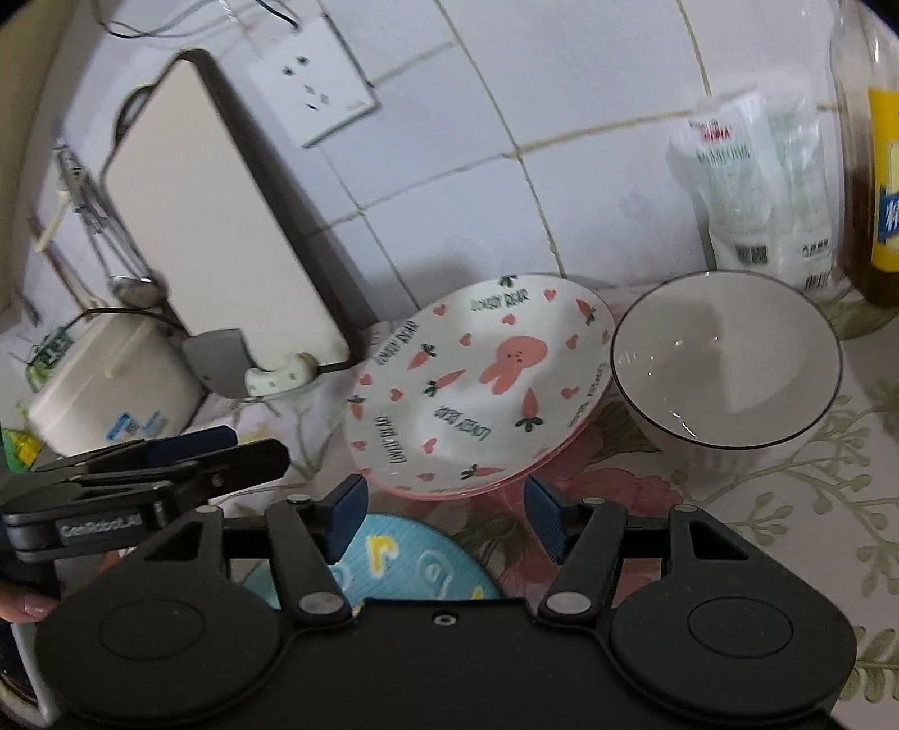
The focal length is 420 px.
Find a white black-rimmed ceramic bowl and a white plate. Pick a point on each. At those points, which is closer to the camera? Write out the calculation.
White black-rimmed ceramic bowl: pixel (729, 366), depth ≈ 19.8 cm
White plate: pixel (478, 386), depth ≈ 30.0 cm
Depths: 19.8 < 30.0
Closer to the camera: white black-rimmed ceramic bowl
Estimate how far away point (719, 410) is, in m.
0.199
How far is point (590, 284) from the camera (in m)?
0.329
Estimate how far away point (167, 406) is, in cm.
48.8
